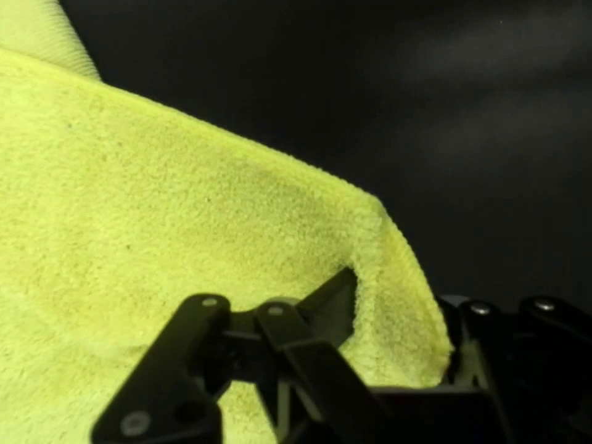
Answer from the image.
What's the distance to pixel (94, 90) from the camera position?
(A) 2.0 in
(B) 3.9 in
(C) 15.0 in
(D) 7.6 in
D
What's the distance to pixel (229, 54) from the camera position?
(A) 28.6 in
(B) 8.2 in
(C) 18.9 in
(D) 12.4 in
B
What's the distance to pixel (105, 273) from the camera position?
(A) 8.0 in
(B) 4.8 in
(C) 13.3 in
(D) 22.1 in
A
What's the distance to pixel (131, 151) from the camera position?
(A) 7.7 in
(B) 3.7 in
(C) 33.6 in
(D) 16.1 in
A
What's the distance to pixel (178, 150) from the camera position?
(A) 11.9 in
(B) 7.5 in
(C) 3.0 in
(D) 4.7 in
B
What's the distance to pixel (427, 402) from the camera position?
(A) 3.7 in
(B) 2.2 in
A
